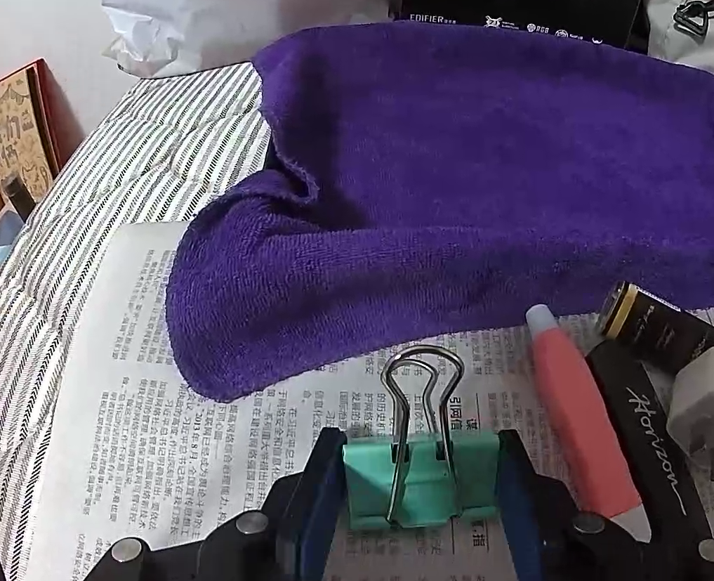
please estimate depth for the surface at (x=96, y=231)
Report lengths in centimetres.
19cm
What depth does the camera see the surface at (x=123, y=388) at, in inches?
5in
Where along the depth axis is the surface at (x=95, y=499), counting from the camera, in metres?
0.11m
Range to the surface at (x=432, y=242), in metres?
0.12m
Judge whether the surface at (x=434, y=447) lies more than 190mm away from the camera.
no
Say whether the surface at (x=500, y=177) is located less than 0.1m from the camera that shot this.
no
